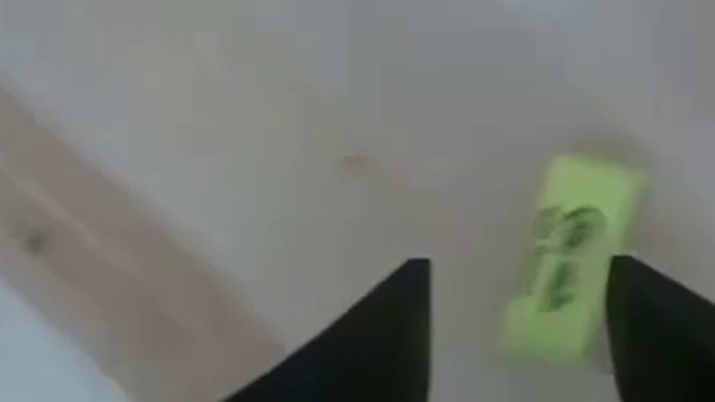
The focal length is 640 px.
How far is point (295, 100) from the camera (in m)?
0.152
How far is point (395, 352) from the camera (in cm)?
6.9
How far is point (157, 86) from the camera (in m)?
0.151
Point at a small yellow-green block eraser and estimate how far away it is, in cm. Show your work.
Location: (571, 260)
Edges: (543, 358), (600, 159)
Size in the image = √((600 - 543)² + (358 - 159)²) = 207 px
Physical size ≈ 5.3 cm
Distance from the camera = focal length · physical size / size in the image = 640 · 5.3 / 207 = 16.4 cm
